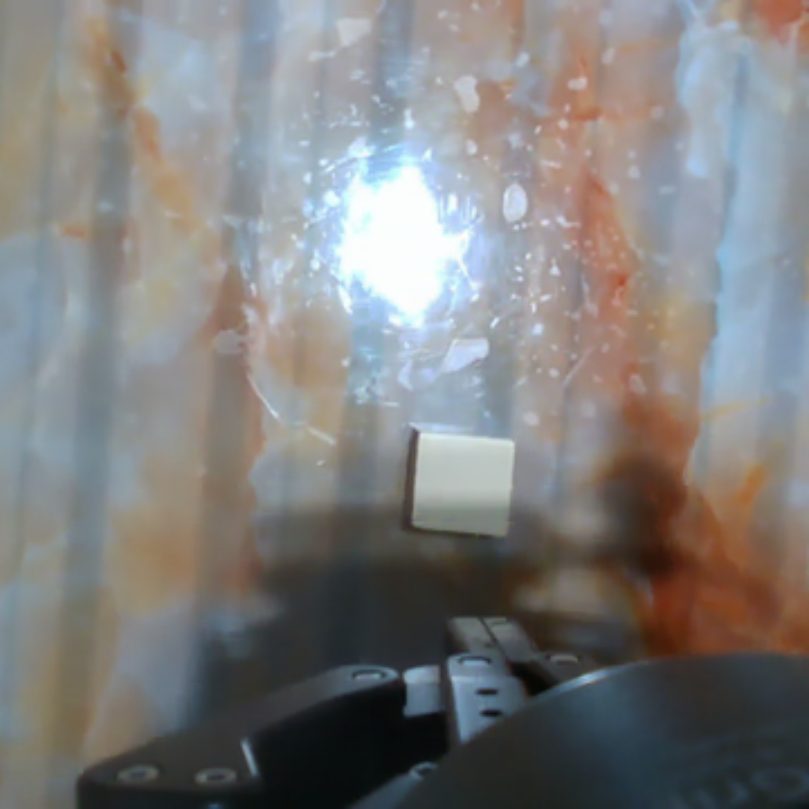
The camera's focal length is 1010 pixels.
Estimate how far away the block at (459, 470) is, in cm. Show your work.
Real size ≈ 3.0 cm
Edges: (455, 532), (462, 434)
Size in the image = √((462 - 455)² + (532 - 434)²) = 98 px
Depth = focal length × real size / size in the image = 1010 × 3.0 / 98 = 30.9 cm
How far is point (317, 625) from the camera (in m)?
0.34
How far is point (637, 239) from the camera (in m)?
0.34
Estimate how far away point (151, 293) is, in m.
0.34
